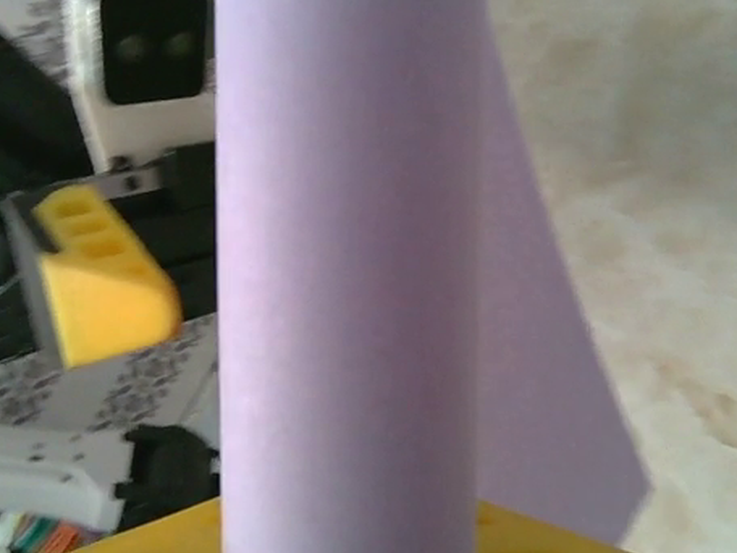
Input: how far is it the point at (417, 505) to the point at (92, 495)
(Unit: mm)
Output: ~472 millimeters
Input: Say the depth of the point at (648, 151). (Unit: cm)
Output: ~41.1 centimeters
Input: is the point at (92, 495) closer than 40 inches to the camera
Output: yes
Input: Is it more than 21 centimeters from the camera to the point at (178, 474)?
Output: yes
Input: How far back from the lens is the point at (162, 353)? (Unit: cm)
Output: ~81.0 centimeters
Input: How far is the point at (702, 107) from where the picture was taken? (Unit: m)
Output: ~0.391 meters
